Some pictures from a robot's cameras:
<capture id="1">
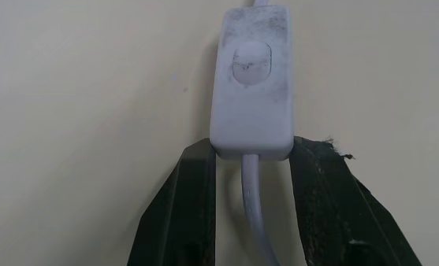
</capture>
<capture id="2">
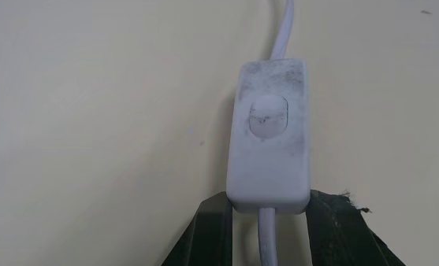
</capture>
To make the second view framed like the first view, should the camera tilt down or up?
Down.
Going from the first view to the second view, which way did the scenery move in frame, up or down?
Down.
